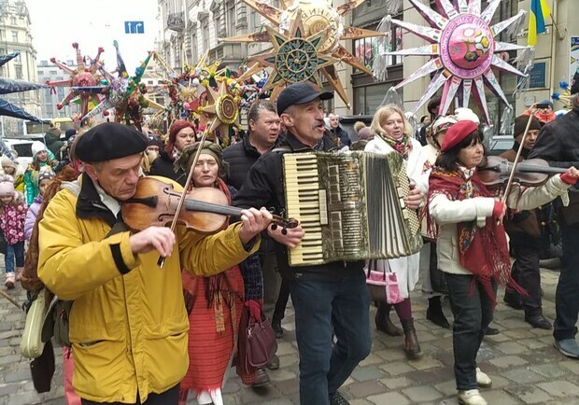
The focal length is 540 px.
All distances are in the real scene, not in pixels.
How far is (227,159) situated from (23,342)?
2.63 metres

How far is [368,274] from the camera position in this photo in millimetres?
4621

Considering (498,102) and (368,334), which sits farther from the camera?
(498,102)

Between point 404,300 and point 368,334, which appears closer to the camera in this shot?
point 368,334

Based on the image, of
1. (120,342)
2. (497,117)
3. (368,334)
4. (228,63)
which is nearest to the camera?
(120,342)

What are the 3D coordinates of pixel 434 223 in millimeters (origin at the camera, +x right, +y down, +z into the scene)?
(1095, 158, 4090)

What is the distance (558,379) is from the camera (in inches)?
160

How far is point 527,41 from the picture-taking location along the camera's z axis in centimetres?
1147

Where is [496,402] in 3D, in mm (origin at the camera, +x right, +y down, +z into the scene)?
(1437, 1392, 3770)

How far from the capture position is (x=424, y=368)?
14.4 feet

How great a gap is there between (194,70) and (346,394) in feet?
33.7

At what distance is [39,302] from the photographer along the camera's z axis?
2.45 meters

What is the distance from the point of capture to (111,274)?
1972 millimetres

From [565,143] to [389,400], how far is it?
7.81 feet

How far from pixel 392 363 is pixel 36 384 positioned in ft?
9.24

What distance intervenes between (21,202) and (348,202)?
657 centimetres

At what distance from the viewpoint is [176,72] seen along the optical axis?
14.3m

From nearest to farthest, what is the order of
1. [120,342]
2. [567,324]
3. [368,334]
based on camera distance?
[120,342] → [368,334] → [567,324]

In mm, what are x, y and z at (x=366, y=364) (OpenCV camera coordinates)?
(637, 1339, 4484)

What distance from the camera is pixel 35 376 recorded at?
2641 mm

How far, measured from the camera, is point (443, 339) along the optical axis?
4.95 meters

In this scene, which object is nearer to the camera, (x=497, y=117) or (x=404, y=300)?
(x=404, y=300)

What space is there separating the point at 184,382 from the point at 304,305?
1066mm
